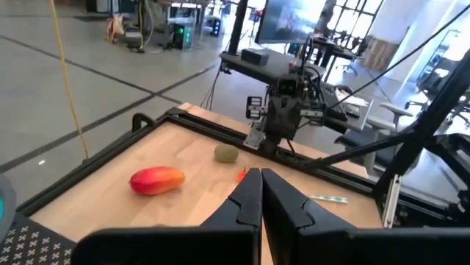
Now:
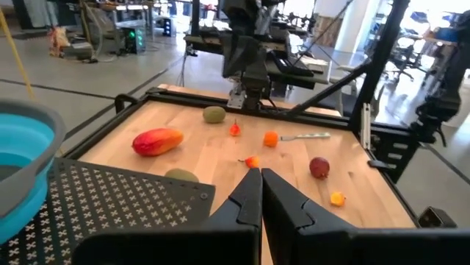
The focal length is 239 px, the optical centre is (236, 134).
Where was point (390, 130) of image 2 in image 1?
[421, 208]
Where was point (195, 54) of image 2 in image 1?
[229, 72]
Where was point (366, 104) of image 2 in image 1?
[397, 176]
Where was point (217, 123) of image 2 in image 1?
[227, 163]
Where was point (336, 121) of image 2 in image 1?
[360, 185]
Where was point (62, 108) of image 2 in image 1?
[102, 93]
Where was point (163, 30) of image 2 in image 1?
[212, 30]
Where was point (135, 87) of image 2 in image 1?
[172, 83]
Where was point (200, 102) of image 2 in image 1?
[216, 134]
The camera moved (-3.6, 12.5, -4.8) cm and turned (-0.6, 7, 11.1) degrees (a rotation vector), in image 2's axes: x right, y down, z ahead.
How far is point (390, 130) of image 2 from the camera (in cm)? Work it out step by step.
Same point in image 1: (421, 208)
Lens distortion: small
Corrected for the turn = (421, 208) rotated by (0.6, -7, -11.1) degrees = (387, 168)
Shift in y = 168 - 130 = 38 px
Pixels from centre = 168 - 134 = 34 px
Depth = (focal length * move down - pixels from centre * move ahead) / shift = (239 * 12.5 - 34 * (-4.8)) / 38 = (2987.5 - (-163.2)) / 38 = 3150.7 / 38 = 82.9 cm
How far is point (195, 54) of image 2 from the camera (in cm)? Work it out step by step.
Same point in image 1: (229, 72)
Lens distortion: small
Corrected for the turn = (229, 72) rotated by (0.6, -7, -11.1) degrees = (187, 74)
Shift in y = 74 - 54 = 20 px
Pixels from centre = 74 - 134 = -60 px
Depth = (focal length * move down - pixels from centre * move ahead) / shift = (239 * 12.5 - (-60) * (-4.8)) / 20 = (2987.5 - 288) / 20 = 2699.5 / 20 = 135.0 cm
